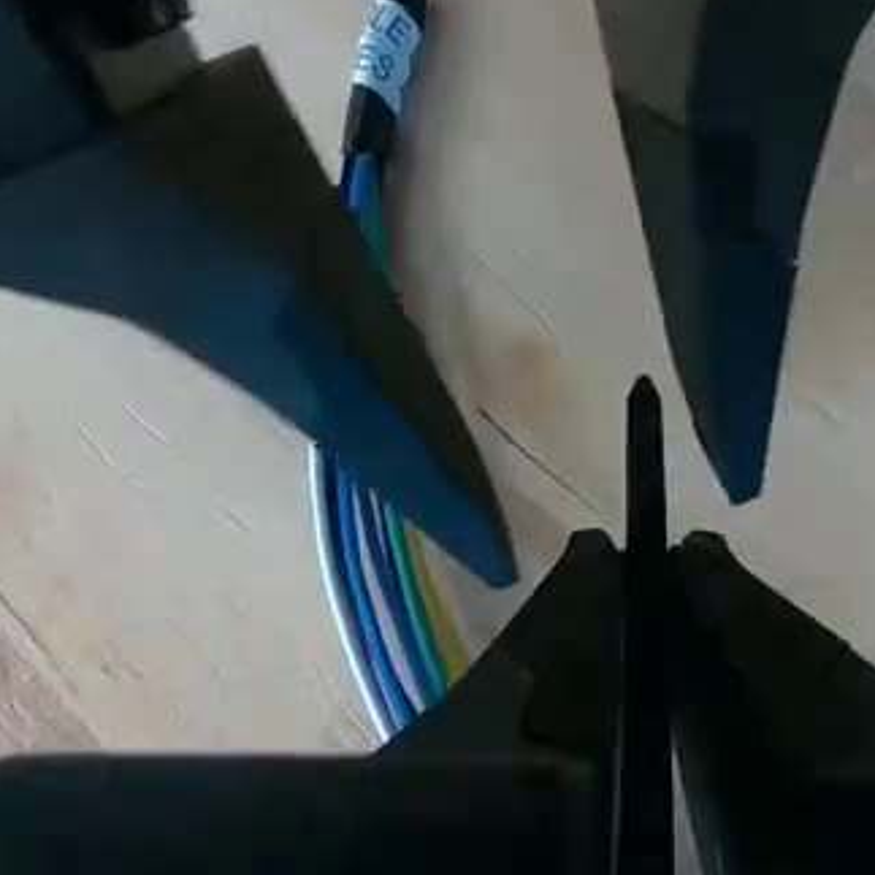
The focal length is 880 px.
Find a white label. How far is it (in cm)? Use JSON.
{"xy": [388, 41], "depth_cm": 16.1}
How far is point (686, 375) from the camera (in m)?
0.10
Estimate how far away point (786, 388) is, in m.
0.14
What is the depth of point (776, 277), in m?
0.09
